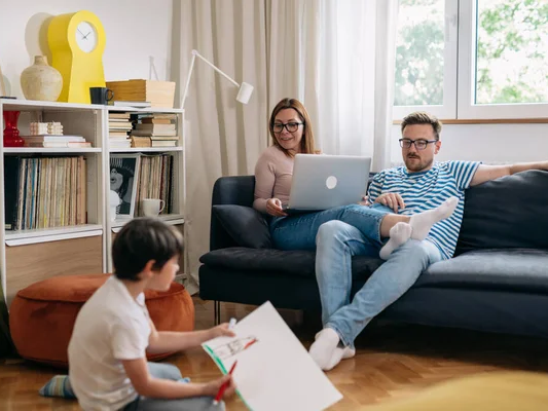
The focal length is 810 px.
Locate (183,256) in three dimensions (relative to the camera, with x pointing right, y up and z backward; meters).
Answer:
(-0.52, -0.29, -4.67)

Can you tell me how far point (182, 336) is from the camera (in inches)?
82.4

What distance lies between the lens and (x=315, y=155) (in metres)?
3.51

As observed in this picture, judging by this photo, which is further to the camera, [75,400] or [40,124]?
[40,124]

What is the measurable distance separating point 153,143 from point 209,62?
70cm

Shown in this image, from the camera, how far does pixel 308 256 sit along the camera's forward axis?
350 centimetres

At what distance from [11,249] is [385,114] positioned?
2.07 m

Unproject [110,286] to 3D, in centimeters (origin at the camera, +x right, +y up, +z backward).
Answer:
(-40, -20, -197)

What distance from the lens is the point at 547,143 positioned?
13.8ft

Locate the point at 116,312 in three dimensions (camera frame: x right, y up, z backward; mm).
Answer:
(-373, -255, -1923)

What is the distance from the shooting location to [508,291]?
10.1ft

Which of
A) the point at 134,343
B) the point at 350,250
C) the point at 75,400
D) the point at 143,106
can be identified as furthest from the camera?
the point at 143,106

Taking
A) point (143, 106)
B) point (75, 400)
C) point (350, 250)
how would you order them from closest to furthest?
1. point (75, 400)
2. point (350, 250)
3. point (143, 106)

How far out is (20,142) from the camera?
12.0 ft

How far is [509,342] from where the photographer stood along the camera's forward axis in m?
3.56

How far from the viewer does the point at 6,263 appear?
11.4 ft

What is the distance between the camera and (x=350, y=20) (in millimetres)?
4560

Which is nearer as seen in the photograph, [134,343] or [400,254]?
[134,343]

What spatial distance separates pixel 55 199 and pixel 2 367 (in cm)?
87

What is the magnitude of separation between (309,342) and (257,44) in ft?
6.81

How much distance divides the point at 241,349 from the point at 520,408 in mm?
1183

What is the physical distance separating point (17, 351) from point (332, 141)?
2.11 m
